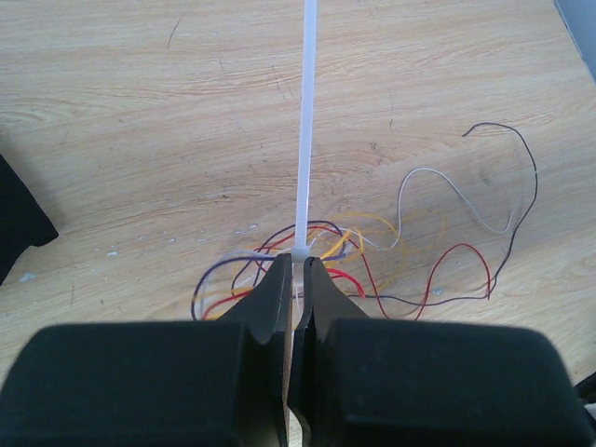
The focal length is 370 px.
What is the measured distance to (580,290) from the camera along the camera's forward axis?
480mm

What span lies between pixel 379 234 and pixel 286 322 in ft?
1.13

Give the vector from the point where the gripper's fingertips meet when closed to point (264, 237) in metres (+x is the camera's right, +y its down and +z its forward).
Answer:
(-0.029, -0.004, 0.223)

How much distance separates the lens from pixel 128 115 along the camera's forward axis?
36.1 cm

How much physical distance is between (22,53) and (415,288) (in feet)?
1.52

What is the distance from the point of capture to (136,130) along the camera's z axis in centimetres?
36.0

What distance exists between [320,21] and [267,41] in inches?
3.22

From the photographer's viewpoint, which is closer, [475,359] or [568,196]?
[475,359]

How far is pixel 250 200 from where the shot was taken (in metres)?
0.38

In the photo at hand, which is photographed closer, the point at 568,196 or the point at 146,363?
the point at 146,363

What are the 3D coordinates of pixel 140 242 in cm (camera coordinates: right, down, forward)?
(-14.7, 1.7, 33.7)

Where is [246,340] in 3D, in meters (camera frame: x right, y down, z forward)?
(-0.006, 0.012, 0.039)

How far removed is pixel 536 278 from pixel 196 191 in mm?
433

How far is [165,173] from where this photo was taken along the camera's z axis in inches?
14.11

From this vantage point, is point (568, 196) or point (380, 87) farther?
point (568, 196)

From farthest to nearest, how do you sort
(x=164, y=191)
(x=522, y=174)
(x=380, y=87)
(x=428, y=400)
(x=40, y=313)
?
1. (x=522, y=174)
2. (x=380, y=87)
3. (x=164, y=191)
4. (x=40, y=313)
5. (x=428, y=400)

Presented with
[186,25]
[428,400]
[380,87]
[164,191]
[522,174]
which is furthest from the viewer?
[522,174]

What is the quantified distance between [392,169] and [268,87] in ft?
0.57

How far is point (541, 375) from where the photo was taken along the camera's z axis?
1.22 inches

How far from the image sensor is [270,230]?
14.83 inches

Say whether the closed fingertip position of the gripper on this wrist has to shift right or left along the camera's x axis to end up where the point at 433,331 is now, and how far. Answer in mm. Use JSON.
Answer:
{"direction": "right", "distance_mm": 19}

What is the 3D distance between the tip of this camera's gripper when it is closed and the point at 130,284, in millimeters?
231

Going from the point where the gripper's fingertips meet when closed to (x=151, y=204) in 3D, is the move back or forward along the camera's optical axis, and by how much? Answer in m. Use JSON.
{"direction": "forward", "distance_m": 0.198}

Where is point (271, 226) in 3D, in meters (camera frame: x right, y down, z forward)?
(-0.028, 0.002, 0.378)

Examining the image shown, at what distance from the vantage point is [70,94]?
349 mm

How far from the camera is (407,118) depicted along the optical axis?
464 mm

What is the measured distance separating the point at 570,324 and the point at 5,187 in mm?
629
